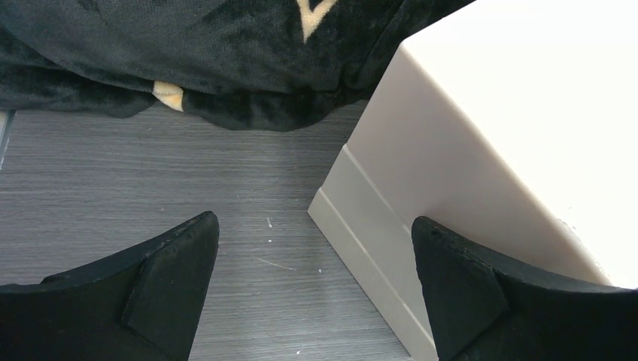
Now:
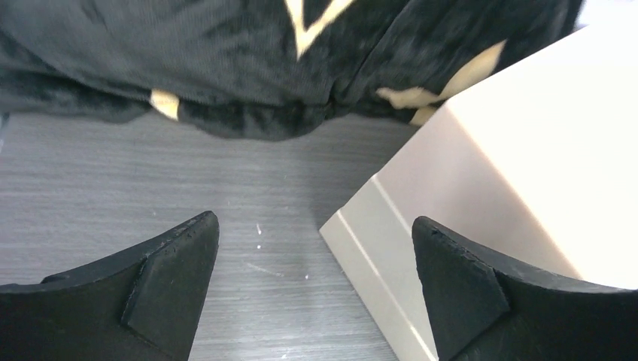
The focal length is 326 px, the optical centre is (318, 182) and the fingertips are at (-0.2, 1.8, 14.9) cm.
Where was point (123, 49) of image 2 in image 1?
[121, 38]
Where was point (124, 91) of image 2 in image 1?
[126, 83]
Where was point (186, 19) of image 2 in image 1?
[183, 3]
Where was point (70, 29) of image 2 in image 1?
[65, 20]
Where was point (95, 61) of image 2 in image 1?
[94, 53]
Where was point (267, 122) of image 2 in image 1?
[275, 111]
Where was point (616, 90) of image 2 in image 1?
out of view
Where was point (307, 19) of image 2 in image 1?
[312, 0]
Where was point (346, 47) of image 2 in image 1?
[356, 26]
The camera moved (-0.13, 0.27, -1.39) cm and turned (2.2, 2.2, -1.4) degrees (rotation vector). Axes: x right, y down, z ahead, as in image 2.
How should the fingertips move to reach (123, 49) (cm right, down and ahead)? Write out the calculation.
Match in image 1: (121, 38)
Lens distortion: small
Corrected for the turn = (121, 38) rotated by (-2.2, -2.2, 1.4) degrees = (110, 45)
Disparity in x = 110 − 123 = -13 px
Pixels from centre = 110 − 318 = -208 px
Depth = (focal length × move right − pixels from centre × move ahead) / disparity = (326 × (-0.13) − (-208) × (-1.39)) / (-13) = (-42.38 − 289.12) / (-13) = -331.5 / (-13) = 25.5 cm
Right of the camera ≈ -15.4 cm
Down from the camera ≈ -10.6 cm
From the fingertips = (right, down, depth) − fingertips = (-15.4, -10.6, 25.5) − (-0.2, 1.8, 14.9) = (-15.2, -12.4, 10.6) cm
Between the fingers? no
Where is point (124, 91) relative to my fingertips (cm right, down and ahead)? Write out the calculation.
Match in image 1: (126, 83)
Lens distortion: small
Corrected for the turn = (126, 83) rotated by (-2.2, -2.2, 1.4) degrees = (113, 90)
Disparity in x = 113 − 124 = -11 px
Pixels from centre = 113 − 318 = -205 px
Depth = (focal length × move right − pixels from centre × move ahead) / disparity = (326 × (-0.13) − (-205) × (-1.39)) / (-11) = (-42.38 − 284.95) / (-11) = -327.33 / (-11) = 29.8 cm
Right of the camera ≈ -18.0 cm
Down from the camera ≈ -8.4 cm
From the fingertips = (right, down, depth) − fingertips = (-18.0, -8.4, 29.8) − (-0.2, 1.8, 14.9) = (-17.8, -10.2, 14.9) cm
Between the fingers? no
